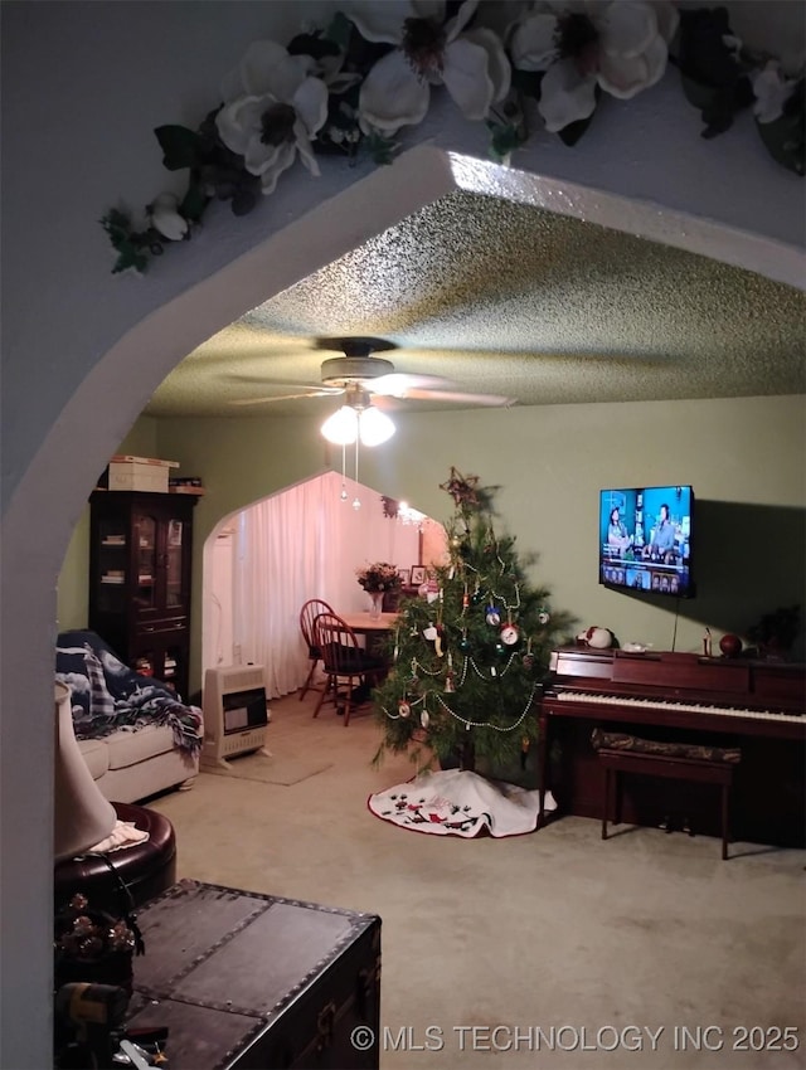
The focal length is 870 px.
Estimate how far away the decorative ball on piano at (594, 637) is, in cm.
485.9
